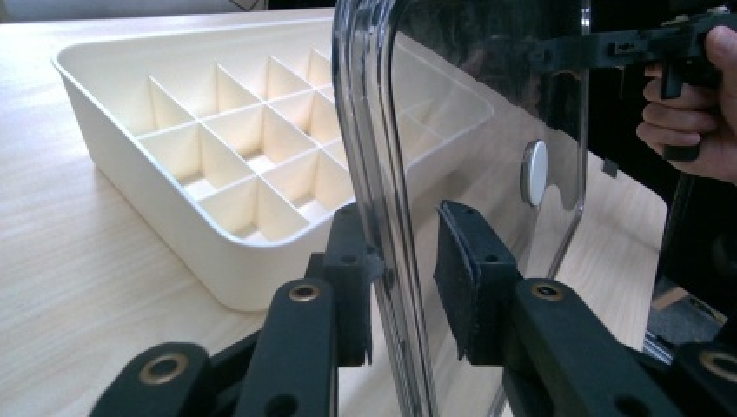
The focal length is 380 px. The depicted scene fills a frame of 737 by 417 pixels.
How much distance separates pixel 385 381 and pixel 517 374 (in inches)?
6.81

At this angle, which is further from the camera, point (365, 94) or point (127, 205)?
point (127, 205)

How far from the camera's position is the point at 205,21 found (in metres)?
0.473

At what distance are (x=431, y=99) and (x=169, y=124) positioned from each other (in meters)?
0.236

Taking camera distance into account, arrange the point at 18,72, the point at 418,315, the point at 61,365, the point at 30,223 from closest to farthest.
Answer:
1. the point at 418,315
2. the point at 61,365
3. the point at 30,223
4. the point at 18,72

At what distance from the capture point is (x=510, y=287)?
0.075 metres

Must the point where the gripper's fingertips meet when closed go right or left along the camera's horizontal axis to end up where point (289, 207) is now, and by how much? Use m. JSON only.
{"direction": "left", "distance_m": 0.058}

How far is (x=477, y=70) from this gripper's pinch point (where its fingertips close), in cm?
10.1

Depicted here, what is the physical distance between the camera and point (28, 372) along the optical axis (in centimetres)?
17.6

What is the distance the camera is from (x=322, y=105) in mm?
338

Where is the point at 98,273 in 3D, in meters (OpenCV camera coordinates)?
(-0.156, 0.037, 0.216)

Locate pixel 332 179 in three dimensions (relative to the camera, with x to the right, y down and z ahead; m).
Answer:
(-0.027, -0.022, 0.284)

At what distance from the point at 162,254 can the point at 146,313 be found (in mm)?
40

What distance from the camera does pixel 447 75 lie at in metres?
0.145

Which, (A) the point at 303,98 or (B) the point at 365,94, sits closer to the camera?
(B) the point at 365,94

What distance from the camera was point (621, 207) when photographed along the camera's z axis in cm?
46.2

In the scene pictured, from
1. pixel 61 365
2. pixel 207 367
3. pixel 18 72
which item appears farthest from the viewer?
pixel 18 72

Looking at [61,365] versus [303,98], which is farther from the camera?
[303,98]

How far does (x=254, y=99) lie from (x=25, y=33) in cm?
24.4

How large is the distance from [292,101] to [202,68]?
7.7cm

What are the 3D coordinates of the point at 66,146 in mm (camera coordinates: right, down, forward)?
(-220, -45, 272)

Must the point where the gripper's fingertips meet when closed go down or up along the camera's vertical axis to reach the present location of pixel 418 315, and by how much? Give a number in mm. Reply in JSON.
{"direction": "down", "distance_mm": 18}

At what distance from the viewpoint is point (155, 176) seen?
0.630 ft

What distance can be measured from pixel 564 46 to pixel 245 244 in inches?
10.08

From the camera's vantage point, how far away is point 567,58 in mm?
273

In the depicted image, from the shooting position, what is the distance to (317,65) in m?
0.402

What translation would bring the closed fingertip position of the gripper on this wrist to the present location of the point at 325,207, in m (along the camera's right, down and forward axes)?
(-0.044, -0.008, 0.189)
